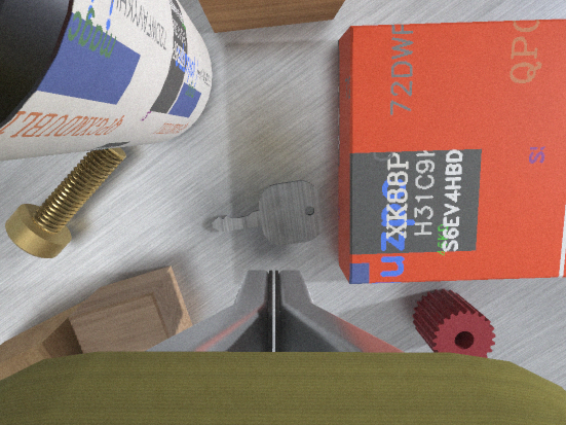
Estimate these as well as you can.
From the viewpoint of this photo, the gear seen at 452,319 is 17.0 centimetres away.
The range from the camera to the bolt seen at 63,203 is 16.3 centimetres.
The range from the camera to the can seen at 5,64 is 4.4 centimetres.
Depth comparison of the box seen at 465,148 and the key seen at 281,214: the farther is the key.
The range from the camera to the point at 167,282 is 17.4 centimetres.
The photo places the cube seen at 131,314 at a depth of 15.5 centimetres.
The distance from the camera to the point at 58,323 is 16.5 centimetres.
